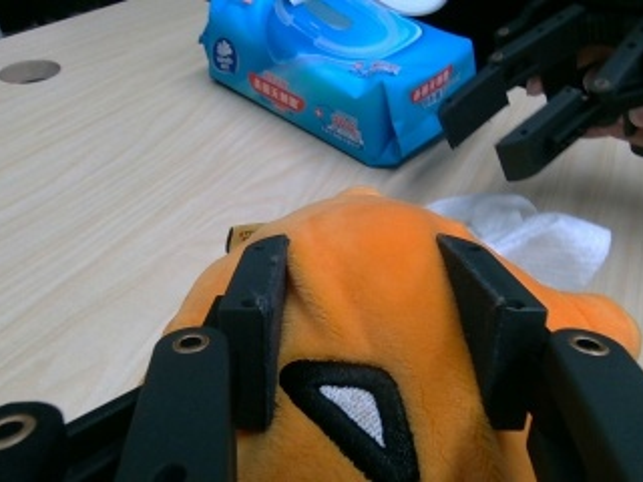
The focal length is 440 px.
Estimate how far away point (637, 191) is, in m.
0.312
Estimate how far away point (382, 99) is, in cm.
28.0
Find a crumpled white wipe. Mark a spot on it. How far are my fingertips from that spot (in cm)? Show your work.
Where the fingertips would meet: at (360, 270), depth ≈ 11.4 cm
Crumpled white wipe: at (541, 235), depth ≈ 24.3 cm
Ahead = object depth − fingertip depth = 24.3 − 11.4 = 12.9 cm
Right of the fingertips ≈ 11.2 cm
Down from the fingertips ≈ -1.1 cm
Distance = √(ahead² + right² + down²) = √(12.9² + 11.2² + (-1.1)²) = 17.1 cm
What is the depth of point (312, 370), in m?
0.086
